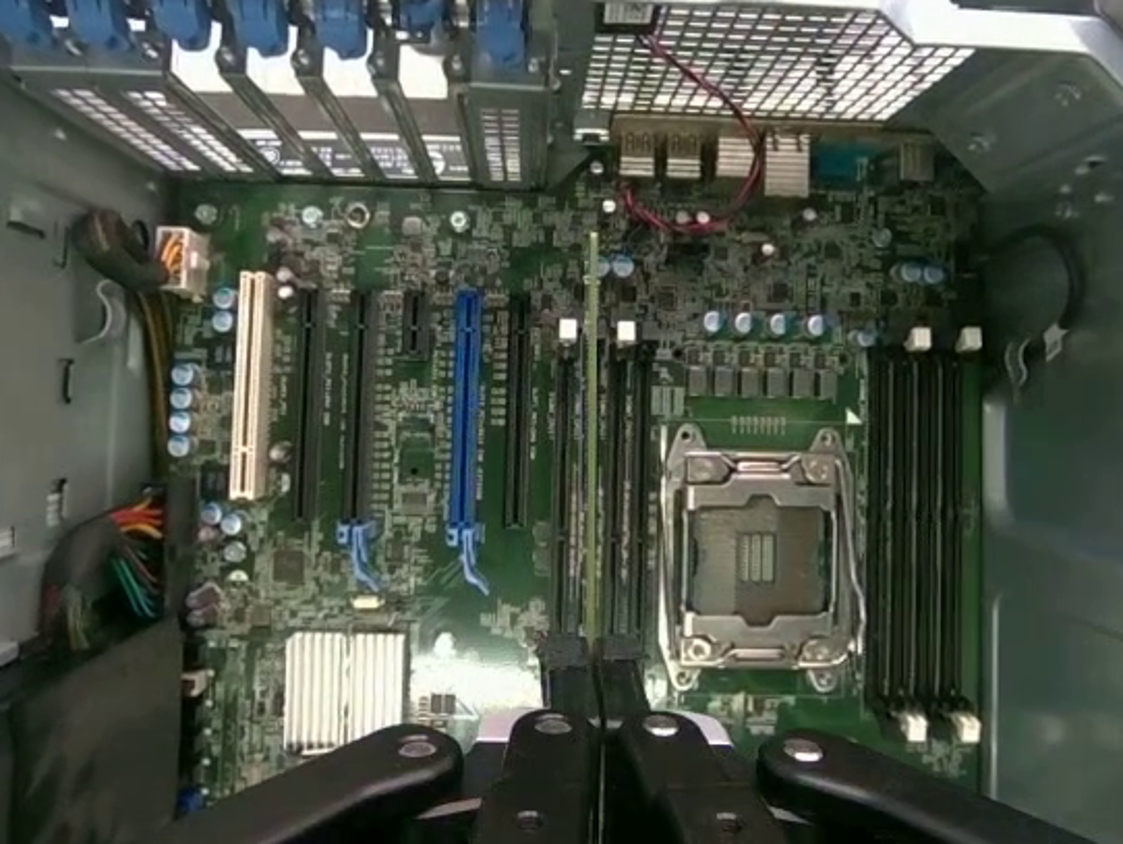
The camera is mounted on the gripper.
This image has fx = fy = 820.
With respect to the CPU socket, the motherboard at x=479, y=424 is positioned to the left in the frame.
The motherboard at x=479, y=424 is the target; the vertical direction the CPU socket needs to travel in the image is up.
